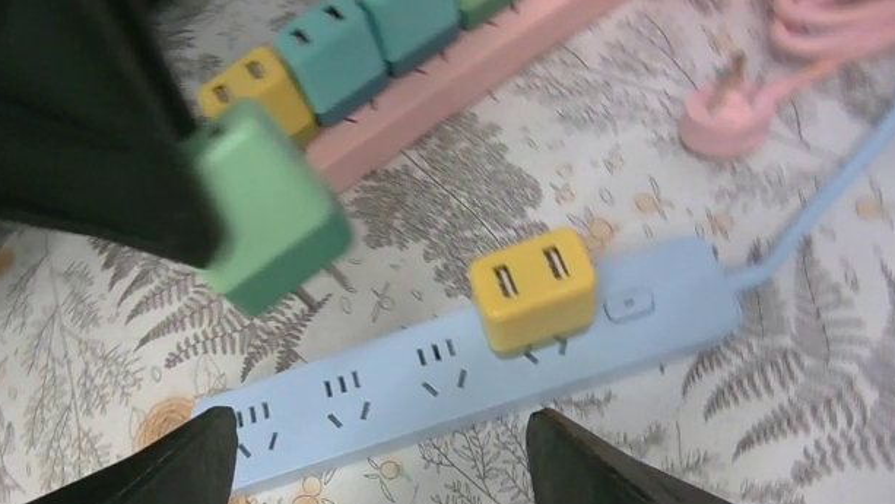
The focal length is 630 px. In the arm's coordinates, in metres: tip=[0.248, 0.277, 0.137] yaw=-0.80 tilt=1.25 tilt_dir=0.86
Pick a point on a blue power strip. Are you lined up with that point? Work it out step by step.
Blue power strip: pixel (387, 390)
Spot straight below the gripper: (464, 495)
Offset right in the picture ≈ -0.025 m
Offset up in the picture ≈ 0.040 m
Picture right, in the arm's axes = (cos(yaw), sin(yaw)) = (cos(-0.80), sin(-0.80)) = (0.697, -0.717)
Picture up, in the arm's axes = (-sin(yaw), cos(yaw)) = (0.717, 0.697)
Move = offset right × picture right + offset up × picture up = -0.025 × (0.697, -0.717) + 0.040 × (0.717, 0.697) = (0.011, 0.046) m
New position = tip + move = (0.248, 0.277) + (0.011, 0.046) = (0.259, 0.323) m
Distance to move = √(0.011² + 0.046²) = 0.047 m
Lined up (within 0.02 m)? 0.047 ≥ 0.02, so no
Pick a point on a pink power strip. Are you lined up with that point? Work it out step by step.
Pink power strip: pixel (462, 84)
Spot straight below the gripper: (464, 495)
Offset right in the picture ≈ 0.012 m
Offset up in the picture ≈ 0.196 m
Picture right, in the arm's axes = (cos(yaw), sin(yaw)) = (cos(-0.80), sin(-0.80)) = (0.697, -0.717)
Picture up, in the arm's axes = (-sin(yaw), cos(yaw)) = (0.717, 0.697)
Move = offset right × picture right + offset up × picture up = 0.012 × (0.697, -0.717) + 0.196 × (0.717, 0.697) = (0.149, 0.128) m
New position = tip + move = (0.248, 0.277) + (0.149, 0.128) = (0.397, 0.405) m
Distance to move = √(0.149² + 0.128²) = 0.196 m
Lined up (within 0.02 m)? 0.196 ≥ 0.02, so no
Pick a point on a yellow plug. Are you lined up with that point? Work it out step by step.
Yellow plug: pixel (532, 288)
Spot straight below the gripper: (464, 495)
Offset right in the picture ≈ 0.037 m
Offset up in the picture ≈ 0.058 m
Picture right, in the arm's axes = (cos(yaw), sin(yaw)) = (cos(-0.80), sin(-0.80)) = (0.697, -0.717)
Picture up, in the arm's axes = (-sin(yaw), cos(yaw)) = (0.717, 0.697)
Move = offset right × picture right + offset up × picture up = 0.037 × (0.697, -0.717) + 0.058 × (0.717, 0.697) = (0.067, 0.014) m
New position = tip + move = (0.248, 0.277) + (0.067, 0.014) = (0.315, 0.291) m
Distance to move = √(0.067² + 0.014²) = 0.068 m
Lined up (within 0.02 m)? 0.068 ≥ 0.02, so no
